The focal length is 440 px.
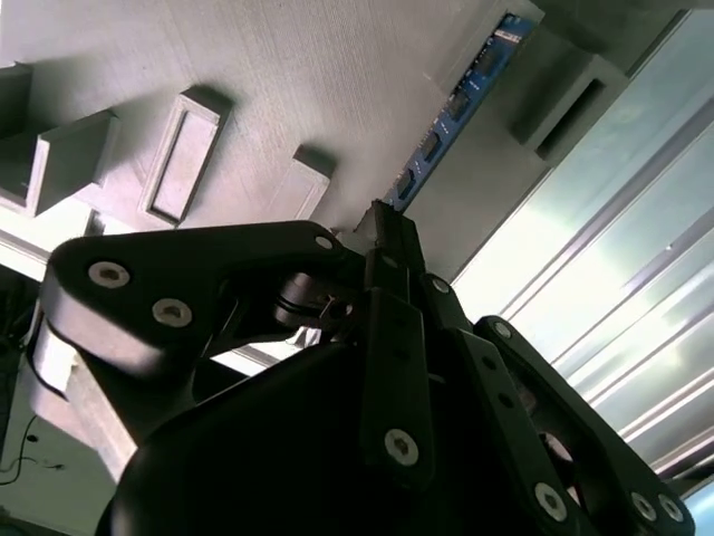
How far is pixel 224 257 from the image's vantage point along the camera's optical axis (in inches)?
3.68

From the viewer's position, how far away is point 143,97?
0.566 ft

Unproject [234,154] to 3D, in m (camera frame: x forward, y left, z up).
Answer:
(0.182, 0.050, 0.045)

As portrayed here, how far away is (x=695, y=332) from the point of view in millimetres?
223

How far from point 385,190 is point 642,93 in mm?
105

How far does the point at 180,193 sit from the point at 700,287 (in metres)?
0.24

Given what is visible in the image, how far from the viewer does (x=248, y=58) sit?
6.40 inches

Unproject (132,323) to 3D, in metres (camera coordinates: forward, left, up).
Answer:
(0.070, 0.035, -0.009)

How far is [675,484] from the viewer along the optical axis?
263mm

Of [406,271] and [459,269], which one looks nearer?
[406,271]

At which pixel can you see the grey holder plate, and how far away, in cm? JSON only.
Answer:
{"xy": [258, 67], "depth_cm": 16.4}

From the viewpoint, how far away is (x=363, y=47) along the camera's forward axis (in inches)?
6.25

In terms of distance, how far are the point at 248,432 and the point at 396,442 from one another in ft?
0.07

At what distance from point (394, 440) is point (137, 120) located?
6.60 inches

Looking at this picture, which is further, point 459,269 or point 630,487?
point 459,269

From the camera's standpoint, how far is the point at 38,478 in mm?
1598

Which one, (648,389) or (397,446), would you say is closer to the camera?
(397,446)

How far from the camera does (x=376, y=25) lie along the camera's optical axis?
0.15 metres
